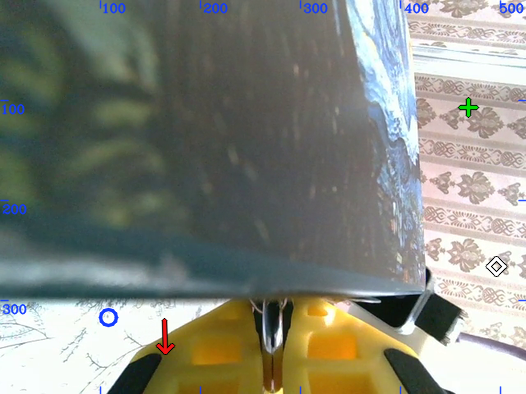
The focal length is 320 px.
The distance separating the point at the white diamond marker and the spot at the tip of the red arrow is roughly 760 millimeters.
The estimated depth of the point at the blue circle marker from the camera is 177 millimeters.
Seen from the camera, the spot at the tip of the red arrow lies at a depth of 64 millimeters.
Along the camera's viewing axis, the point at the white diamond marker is 639 millimeters out.
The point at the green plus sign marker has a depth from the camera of 679 millimeters.
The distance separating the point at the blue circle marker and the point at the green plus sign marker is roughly 770 millimeters.
